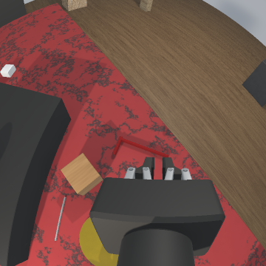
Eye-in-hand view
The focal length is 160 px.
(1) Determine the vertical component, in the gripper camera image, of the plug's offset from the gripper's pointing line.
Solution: 141 millimetres up
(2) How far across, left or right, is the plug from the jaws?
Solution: 333 millimetres left
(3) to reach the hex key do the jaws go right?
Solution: nope
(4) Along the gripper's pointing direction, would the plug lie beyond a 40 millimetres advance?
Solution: yep
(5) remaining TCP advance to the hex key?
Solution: 59 millimetres
